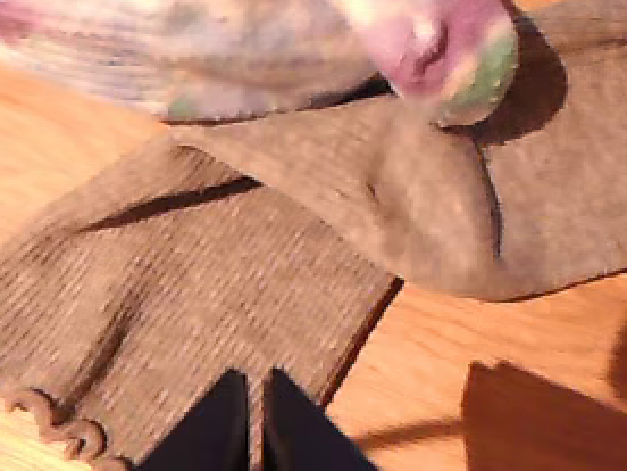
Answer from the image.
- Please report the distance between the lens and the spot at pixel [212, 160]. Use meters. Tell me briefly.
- From the viewpoint of this photo, the spot at pixel [212, 160] is 0.220 m away.
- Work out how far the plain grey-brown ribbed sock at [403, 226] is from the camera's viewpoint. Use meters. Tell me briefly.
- Measured from the camera, the plain grey-brown ribbed sock at [403, 226] is 0.211 m away.
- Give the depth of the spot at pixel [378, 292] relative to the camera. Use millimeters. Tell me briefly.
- Measured from the camera, the spot at pixel [378, 292] is 227 mm away.
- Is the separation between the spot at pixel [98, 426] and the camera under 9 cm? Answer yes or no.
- No
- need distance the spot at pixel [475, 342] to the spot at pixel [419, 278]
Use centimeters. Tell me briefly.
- Between the spot at pixel [475, 342] and the spot at pixel [419, 278], the distance is 2.8 cm.
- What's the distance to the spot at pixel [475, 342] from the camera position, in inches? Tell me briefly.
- From the viewpoint of this photo, the spot at pixel [475, 342] is 9.1 in away.
